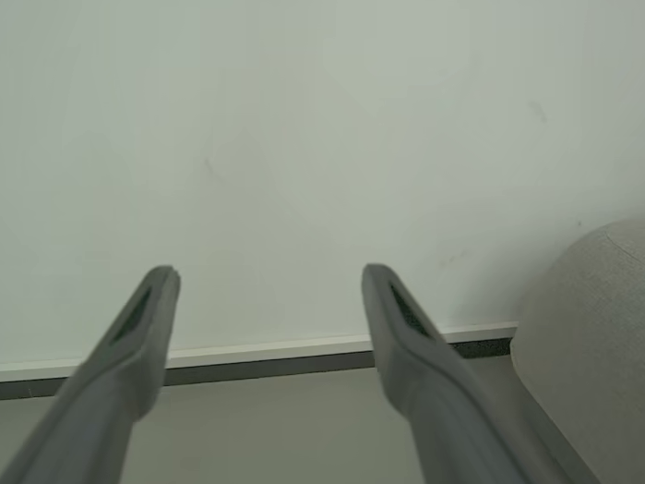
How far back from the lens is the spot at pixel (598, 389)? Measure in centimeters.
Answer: 52.7 centimeters
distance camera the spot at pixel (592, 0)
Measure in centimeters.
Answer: 57.2 centimeters
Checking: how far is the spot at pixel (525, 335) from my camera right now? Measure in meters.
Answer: 0.646 meters
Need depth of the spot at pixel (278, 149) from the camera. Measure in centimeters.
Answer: 56.2 centimeters
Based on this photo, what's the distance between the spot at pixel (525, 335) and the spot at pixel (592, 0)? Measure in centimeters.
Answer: 42.3 centimeters
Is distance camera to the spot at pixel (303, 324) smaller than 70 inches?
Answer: yes
